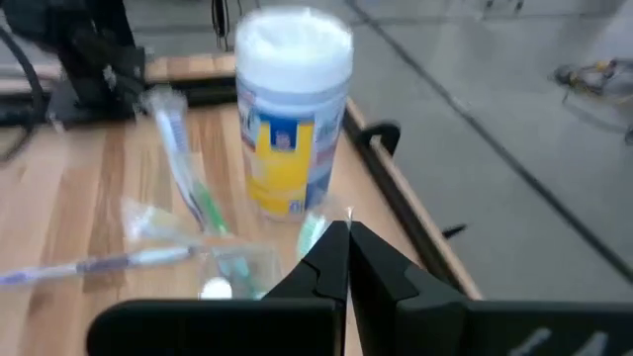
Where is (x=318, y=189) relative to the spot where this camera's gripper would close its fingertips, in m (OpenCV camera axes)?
(-0.007, -0.006, 0.270)

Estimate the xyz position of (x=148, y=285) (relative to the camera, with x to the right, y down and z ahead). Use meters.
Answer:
(-0.173, 0.111, 0.332)

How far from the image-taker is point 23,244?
346mm

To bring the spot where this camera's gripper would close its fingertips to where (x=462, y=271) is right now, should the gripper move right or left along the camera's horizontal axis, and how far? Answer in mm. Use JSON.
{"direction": "right", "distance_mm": 159}

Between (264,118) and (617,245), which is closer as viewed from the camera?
(264,118)

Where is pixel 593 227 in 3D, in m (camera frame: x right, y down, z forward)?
(1.399, 0.246, 1.598)

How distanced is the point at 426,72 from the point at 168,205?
2.528 meters

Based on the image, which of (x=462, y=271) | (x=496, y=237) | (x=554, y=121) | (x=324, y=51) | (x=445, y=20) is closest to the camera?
(x=324, y=51)

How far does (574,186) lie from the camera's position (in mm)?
1794

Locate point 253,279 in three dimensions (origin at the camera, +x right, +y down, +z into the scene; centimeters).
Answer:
(-6.4, 10.4, 33.1)

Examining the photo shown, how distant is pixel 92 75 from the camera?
448mm

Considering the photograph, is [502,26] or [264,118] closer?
[264,118]

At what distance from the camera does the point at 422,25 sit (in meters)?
3.179

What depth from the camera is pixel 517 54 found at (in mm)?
2924

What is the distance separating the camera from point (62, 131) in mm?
465

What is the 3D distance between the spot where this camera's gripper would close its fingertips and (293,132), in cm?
19.9

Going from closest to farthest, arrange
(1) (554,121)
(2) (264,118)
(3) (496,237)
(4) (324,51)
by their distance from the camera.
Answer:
1. (4) (324,51)
2. (2) (264,118)
3. (3) (496,237)
4. (1) (554,121)

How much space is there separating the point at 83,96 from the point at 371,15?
3.289 meters

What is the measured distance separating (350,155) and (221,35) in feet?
3.659

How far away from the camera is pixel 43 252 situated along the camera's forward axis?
342mm

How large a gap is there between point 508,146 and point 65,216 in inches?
86.84

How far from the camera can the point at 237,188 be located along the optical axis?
1.413 ft

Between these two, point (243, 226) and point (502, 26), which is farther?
point (502, 26)

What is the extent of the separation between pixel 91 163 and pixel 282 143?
30.1cm

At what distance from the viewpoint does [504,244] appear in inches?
58.00

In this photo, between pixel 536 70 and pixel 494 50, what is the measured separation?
1.345 feet

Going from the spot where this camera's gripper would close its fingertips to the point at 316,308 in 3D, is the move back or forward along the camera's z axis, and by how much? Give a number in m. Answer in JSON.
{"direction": "back", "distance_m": 0.073}
